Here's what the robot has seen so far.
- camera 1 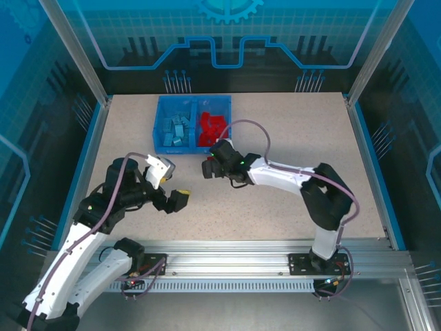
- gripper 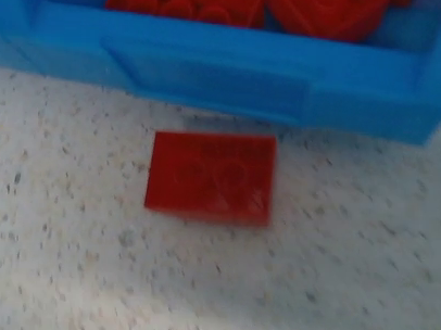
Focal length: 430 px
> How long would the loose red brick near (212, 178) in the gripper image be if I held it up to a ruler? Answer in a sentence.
The real-world length of the loose red brick near (212, 178) in the gripper image comes to approximately 4.8 cm.
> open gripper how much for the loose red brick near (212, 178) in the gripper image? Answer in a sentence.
The width of the loose red brick near (212, 178) in the gripper image is 3.3 cm.
